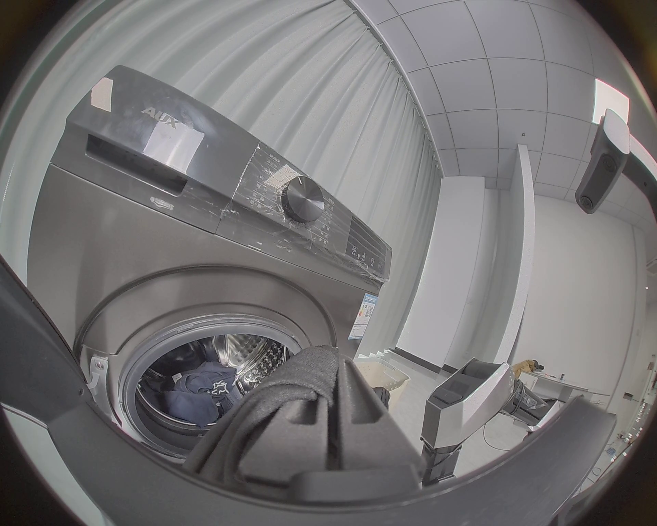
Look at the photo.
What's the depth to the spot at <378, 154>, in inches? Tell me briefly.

From the lens, the spot at <378, 154> is about 48.9in away.

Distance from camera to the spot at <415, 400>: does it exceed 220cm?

No

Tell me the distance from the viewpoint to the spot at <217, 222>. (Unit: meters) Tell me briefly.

From where the picture was taken, the spot at <217, 222> is about 0.165m away.

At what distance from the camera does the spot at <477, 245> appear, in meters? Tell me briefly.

The distance between the lens and the spot at <477, 245> is 2.037m.

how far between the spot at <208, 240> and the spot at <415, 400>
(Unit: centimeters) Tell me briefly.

A straight line from the spot at <208, 240> to the spot at <415, 400> would be 174.2cm long.

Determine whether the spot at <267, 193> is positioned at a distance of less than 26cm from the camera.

Yes

